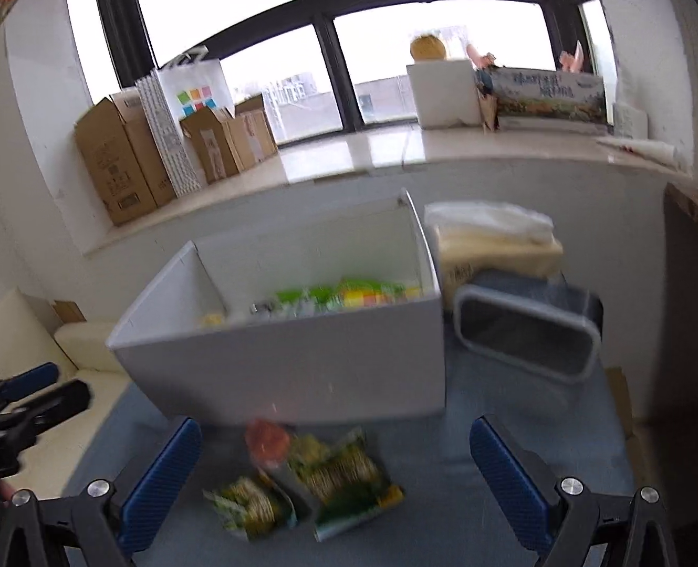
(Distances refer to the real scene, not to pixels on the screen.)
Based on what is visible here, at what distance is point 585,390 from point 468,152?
14.59 inches

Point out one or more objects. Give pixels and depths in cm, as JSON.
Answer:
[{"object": "tissue box", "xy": [496, 251], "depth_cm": 29.0}, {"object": "orange-red packet", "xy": [266, 441], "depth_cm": 22.5}]

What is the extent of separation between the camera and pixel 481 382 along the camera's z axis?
0.258 meters

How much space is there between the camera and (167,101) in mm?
681

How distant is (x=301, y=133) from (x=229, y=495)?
3.463 feet

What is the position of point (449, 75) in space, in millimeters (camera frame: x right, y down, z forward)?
(243, -505, 633)

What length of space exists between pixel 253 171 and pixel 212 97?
39.0cm

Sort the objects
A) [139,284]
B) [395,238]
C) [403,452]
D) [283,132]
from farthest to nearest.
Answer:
1. [283,132]
2. [139,284]
3. [395,238]
4. [403,452]

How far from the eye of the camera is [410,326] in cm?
19.5

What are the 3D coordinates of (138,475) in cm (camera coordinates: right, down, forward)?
(-5.5, 4.8, 5.9)

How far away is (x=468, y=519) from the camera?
6.37 inches

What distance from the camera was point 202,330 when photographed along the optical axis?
21.0cm

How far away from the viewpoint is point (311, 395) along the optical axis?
0.237 meters

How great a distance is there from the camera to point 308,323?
19.8 centimetres

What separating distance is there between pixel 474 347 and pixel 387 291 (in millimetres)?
123

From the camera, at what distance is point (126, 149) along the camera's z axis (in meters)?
0.677

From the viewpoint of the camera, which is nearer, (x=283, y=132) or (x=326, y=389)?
(x=326, y=389)

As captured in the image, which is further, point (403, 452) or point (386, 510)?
point (403, 452)
